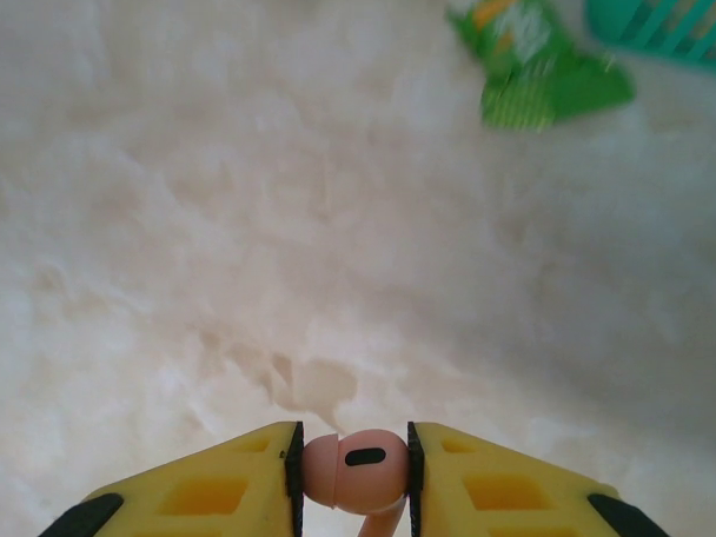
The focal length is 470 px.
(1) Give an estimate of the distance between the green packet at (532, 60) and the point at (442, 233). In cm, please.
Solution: 8.2
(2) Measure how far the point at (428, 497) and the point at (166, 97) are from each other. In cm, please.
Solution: 24.5
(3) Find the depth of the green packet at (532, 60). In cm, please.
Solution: 19.6
